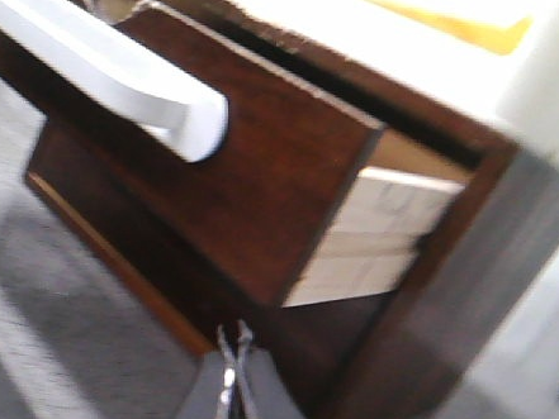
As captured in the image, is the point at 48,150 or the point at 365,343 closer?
the point at 365,343

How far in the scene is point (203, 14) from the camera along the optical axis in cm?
42.8

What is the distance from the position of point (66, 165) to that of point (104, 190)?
5.5cm

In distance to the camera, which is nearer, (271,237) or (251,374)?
(251,374)

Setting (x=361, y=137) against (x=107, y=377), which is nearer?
(x=361, y=137)

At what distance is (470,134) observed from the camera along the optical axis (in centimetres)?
31.5

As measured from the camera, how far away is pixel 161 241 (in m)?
0.424

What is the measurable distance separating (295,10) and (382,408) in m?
0.252

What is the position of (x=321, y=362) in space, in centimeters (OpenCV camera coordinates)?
(2.2, 8.2, 33.3)

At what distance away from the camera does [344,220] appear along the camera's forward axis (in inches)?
9.24

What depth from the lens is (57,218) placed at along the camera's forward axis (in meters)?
0.490

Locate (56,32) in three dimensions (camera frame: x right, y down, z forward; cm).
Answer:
(-9.8, -7.8, 27.0)

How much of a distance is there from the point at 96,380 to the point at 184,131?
0.512 feet

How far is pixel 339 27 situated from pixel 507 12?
9.3cm

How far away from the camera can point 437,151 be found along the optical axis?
0.338 meters

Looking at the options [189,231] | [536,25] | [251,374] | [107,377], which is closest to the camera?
[251,374]

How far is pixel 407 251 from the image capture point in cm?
30.3

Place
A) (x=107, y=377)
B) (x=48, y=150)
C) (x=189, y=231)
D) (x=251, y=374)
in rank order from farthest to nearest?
(x=48, y=150), (x=107, y=377), (x=189, y=231), (x=251, y=374)

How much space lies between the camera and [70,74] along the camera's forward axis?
25.9 cm

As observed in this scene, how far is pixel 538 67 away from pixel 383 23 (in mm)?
86

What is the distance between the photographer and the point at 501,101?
1.039 feet

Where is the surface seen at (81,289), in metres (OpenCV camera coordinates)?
(-0.133, 0.054, 0.408)

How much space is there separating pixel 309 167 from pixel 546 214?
0.242 meters
